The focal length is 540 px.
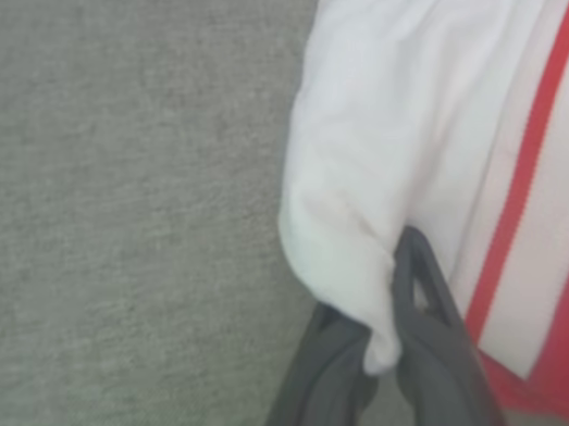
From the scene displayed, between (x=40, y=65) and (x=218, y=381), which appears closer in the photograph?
(x=218, y=381)

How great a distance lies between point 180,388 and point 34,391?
1.33 inches

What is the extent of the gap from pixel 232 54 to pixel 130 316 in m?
0.085

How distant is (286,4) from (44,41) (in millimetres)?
75

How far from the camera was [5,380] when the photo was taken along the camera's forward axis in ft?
0.478

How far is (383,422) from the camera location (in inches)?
5.44

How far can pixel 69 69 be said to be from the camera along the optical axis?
177 millimetres

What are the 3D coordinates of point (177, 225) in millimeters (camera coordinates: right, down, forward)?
(-28, 3, 157)

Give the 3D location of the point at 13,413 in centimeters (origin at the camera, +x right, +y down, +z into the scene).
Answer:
(-6.3, 4.8, 14.3)

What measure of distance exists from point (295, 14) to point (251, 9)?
0.014m

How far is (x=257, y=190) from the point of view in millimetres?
160

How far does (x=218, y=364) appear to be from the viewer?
145 millimetres

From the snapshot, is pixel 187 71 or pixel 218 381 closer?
pixel 218 381

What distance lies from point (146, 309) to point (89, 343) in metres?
0.015

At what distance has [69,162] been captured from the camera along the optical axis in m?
0.166

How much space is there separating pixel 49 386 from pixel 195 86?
0.091 meters

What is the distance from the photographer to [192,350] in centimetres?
14.6

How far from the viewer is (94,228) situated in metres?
0.158

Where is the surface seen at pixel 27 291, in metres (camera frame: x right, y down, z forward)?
(-0.064, 0.020, 0.153)

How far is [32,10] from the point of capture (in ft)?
0.613
